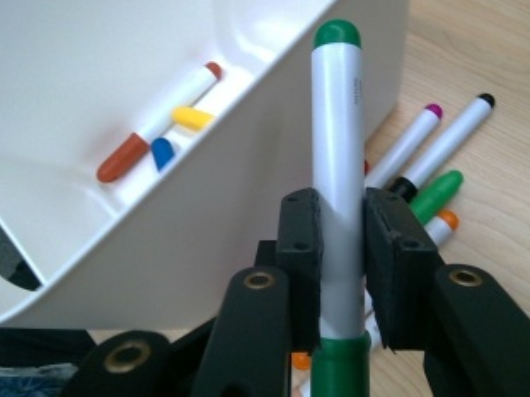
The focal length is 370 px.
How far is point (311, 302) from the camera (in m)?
0.075
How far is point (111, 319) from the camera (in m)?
0.153
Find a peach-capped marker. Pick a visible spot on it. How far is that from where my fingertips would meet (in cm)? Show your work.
Where the fingertips would meet: at (337, 214), depth ≈ 11.2 cm
Peach-capped marker: at (195, 80), depth ≈ 30.5 cm
Forward = object depth - fingertip depth = 30.5 - 11.2 = 19.3 cm
Right of the fingertips ≈ -10.2 cm
Down from the fingertips ≈ -9.9 cm
Distance = √(forward² + right² + down²) = √(19.3² + (-10.2)² + (-9.9)²) = 24.0 cm
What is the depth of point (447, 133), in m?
0.251
